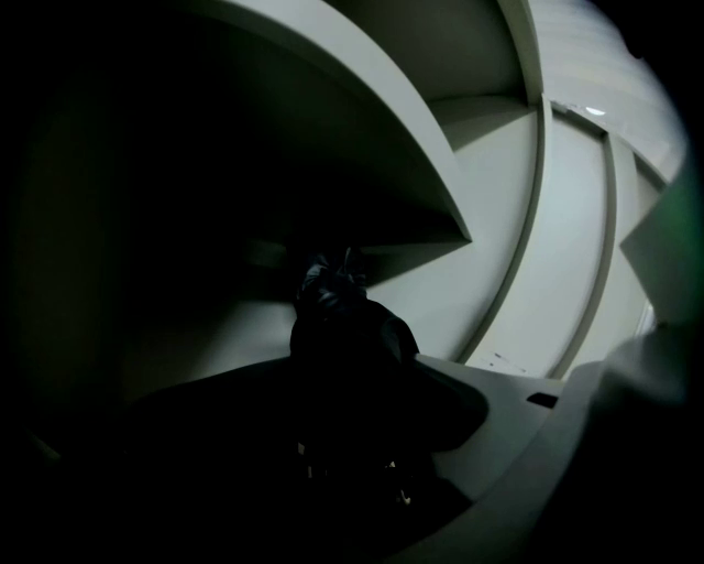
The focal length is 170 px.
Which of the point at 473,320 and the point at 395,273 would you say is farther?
the point at 395,273

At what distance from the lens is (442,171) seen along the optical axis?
7.6cm

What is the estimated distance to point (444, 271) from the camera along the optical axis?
0.554 ft

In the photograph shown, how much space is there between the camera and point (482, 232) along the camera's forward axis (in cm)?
14.0

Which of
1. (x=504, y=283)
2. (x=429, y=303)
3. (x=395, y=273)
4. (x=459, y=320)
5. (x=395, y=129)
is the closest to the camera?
(x=395, y=129)

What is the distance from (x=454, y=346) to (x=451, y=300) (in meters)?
0.05

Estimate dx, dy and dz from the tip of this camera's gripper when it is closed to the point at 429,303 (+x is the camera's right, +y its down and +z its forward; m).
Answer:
(0.083, -0.026, 0.067)

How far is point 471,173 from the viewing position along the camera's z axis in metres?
0.15

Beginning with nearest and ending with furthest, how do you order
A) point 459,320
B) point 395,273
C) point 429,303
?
point 459,320 → point 429,303 → point 395,273

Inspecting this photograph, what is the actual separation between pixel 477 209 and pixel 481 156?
3.01 inches

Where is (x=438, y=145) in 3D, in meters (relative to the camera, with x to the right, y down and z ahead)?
(0.045, -0.069, 0.065)

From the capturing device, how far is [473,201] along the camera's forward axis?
150 mm

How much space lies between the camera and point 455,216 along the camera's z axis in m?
0.12

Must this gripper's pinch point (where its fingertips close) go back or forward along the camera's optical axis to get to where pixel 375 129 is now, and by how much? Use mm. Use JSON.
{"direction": "back", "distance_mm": 45}

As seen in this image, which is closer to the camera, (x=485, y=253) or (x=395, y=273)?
(x=485, y=253)

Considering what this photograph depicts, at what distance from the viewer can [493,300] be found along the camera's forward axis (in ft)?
0.42

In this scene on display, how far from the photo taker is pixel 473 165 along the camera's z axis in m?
0.15

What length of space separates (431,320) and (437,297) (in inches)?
1.00

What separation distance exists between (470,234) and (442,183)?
0.279ft

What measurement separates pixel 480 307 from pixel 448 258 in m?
0.06

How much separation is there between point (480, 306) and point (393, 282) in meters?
0.11

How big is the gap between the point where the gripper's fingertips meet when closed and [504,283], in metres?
0.14

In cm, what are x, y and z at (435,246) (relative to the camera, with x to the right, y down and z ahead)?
(9.8, -3.9, 17.7)

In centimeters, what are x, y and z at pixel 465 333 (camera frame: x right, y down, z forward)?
(11.5, 5.3, 14.1)

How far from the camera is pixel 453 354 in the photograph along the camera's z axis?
145 mm

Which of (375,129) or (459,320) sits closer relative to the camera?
(375,129)
